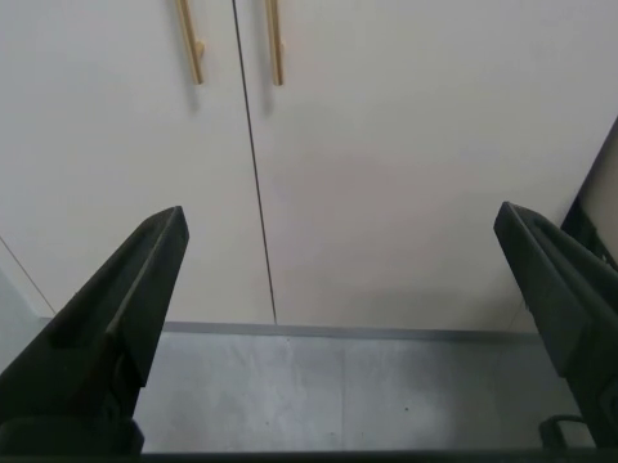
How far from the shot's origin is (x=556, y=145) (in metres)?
0.48

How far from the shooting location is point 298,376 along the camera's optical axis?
0.79m

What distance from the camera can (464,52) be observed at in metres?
0.41

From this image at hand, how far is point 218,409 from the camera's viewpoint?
2.465ft

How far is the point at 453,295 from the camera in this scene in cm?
67.5

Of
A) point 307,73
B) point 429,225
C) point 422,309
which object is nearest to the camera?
point 307,73

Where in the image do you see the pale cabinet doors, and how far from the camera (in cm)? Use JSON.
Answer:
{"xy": [419, 167], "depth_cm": 50.7}

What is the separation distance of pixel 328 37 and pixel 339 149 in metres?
0.13

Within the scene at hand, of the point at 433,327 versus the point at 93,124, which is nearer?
the point at 93,124

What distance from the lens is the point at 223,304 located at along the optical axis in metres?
0.71

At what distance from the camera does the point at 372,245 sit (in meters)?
0.60

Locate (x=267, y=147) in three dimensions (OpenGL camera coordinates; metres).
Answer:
(-0.049, 0.100, -0.495)

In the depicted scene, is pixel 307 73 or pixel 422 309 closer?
pixel 307 73

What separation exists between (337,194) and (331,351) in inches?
16.06

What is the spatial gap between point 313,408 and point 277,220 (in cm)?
38.3

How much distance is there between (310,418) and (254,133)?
1.704ft

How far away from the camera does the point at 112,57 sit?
426mm

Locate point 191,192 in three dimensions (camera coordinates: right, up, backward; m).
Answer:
(-0.154, 0.051, -0.545)
